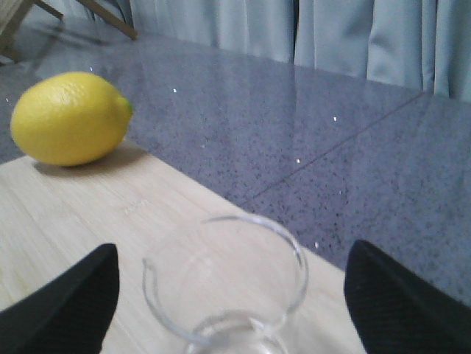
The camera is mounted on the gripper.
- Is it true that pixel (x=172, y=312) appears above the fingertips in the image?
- No.
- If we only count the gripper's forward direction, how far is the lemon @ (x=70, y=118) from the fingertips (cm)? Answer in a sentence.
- Projected onto the approach axis, the distance from the fingertips to the lemon @ (x=70, y=118) comes to 14.3 centimeters.
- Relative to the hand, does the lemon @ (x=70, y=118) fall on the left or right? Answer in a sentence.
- The lateral correction needed for the lemon @ (x=70, y=118) is to the left.
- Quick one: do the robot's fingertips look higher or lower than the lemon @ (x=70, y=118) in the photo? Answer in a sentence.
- The robot's fingertips are lower in the photo.
